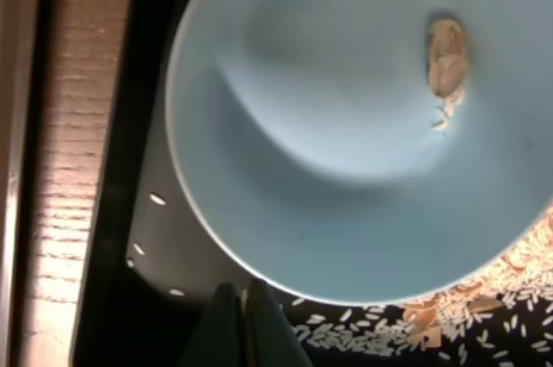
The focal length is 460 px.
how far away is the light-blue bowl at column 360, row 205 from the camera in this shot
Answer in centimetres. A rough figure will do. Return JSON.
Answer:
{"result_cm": 17}
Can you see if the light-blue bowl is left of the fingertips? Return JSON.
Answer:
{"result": false}
